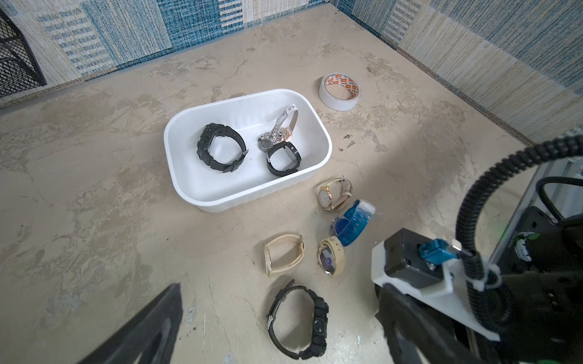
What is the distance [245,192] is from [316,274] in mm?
154

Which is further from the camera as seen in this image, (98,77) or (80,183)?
(98,77)

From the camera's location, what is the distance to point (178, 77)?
43.4 centimetres

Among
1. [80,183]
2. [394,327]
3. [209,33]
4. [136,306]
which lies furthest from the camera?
[209,33]

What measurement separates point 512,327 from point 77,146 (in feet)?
1.86

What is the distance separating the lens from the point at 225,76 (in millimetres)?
452

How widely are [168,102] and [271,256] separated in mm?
340

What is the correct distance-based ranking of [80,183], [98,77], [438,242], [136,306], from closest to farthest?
[438,242]
[136,306]
[80,183]
[98,77]

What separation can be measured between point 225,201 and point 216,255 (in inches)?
3.40

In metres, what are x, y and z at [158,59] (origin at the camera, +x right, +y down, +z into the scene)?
(-0.273, -0.242, 0.451)

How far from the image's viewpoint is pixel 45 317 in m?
0.24

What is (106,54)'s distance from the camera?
1.405 ft

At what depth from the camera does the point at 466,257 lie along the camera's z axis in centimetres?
13.7

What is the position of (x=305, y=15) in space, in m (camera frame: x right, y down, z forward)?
(0.073, -0.451, 0.608)

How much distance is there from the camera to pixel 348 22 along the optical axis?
2.024 ft

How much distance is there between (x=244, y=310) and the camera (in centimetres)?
26.8

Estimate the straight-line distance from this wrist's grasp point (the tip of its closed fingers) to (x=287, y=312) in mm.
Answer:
214

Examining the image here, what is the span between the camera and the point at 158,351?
79 mm

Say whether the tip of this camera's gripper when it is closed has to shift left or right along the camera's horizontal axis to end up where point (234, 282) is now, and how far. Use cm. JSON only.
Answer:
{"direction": "left", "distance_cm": 6.4}

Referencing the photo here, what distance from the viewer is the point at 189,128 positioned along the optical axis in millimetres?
335

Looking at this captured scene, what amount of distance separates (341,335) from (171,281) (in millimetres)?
235

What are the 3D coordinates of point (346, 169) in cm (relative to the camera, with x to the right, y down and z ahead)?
(12.0, -1.2, 38.2)

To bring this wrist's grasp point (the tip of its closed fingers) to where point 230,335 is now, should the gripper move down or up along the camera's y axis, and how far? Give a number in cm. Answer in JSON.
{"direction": "down", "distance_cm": 13.6}

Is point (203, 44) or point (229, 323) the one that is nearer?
point (229, 323)

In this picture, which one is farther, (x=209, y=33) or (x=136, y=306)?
(x=209, y=33)

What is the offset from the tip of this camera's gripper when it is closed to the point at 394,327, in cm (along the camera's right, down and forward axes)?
(4.6, 0.8, -1.1)

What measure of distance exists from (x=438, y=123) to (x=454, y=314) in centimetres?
44.2
